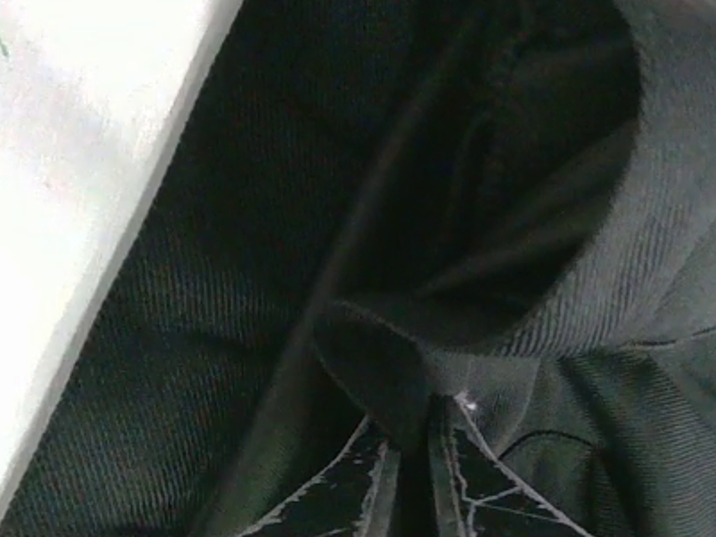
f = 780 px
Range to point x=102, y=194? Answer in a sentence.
From the viewpoint of this photo, point x=102, y=194 is 12.7 centimeters away.
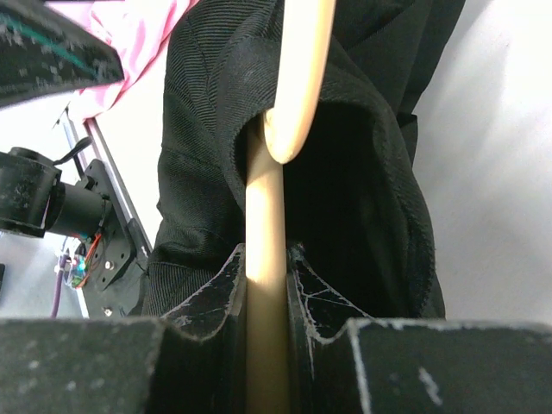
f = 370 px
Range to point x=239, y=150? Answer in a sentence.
From the viewpoint of this photo, point x=239, y=150 is 12.4 centimeters away.
